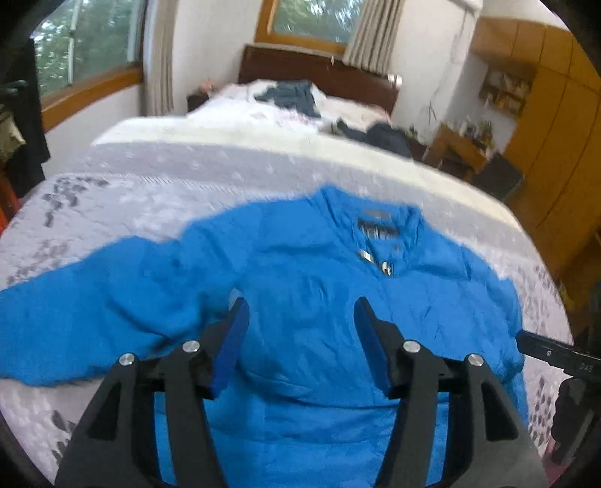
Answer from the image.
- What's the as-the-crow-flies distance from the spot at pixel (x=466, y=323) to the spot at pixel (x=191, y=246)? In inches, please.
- 13.0 inches.
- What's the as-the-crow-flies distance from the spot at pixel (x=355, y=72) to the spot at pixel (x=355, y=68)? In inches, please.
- 2.0 inches.
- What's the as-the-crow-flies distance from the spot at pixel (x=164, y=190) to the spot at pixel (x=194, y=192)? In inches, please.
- 2.2 inches.
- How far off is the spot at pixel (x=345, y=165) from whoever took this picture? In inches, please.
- 19.3 inches.
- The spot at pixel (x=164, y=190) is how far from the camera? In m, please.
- 0.329 meters.
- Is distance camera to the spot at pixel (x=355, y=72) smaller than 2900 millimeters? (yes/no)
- Yes.
